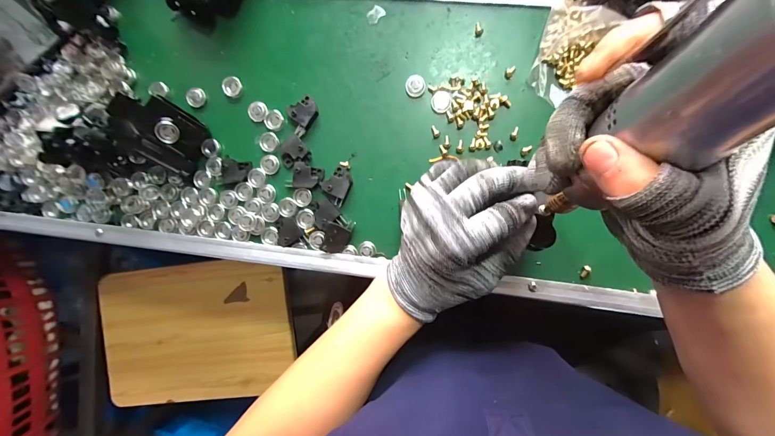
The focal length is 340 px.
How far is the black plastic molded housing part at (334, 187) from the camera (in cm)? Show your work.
Edges: (349, 163), (324, 192)
Real size ~ 3.7 cm
Size in pixels = sqrt((349 - 324)**2 + (192 - 163)**2) = 38 px
Depth = focal length * real size / size in pixels = 340 * 3.7 / 38 = 33.1 cm
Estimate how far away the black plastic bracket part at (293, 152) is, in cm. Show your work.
Edges: (291, 135), (299, 161)
Real size ~ 2.6 cm
Size in pixels = sqrt((299 - 291)**2 + (161 - 135)**2) = 27 px
Depth = focal length * real size / size in pixels = 340 * 2.6 / 27 = 32.7 cm
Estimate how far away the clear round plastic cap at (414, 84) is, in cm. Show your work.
Edges: (415, 74), (415, 98)
Real size ~ 2.3 cm
Size in pixels = 98 - 74 = 24 px
Depth = focal length * real size / size in pixels = 340 * 2.3 / 24 = 32.6 cm
